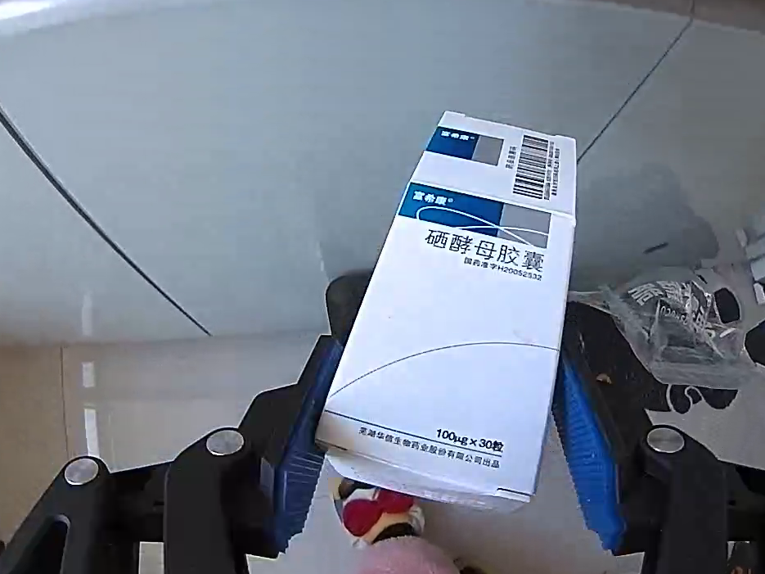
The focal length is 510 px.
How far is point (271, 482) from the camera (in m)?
0.066
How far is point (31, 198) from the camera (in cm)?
26.1
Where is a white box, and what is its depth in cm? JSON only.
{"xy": [438, 399], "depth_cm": 9.7}
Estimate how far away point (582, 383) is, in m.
0.095
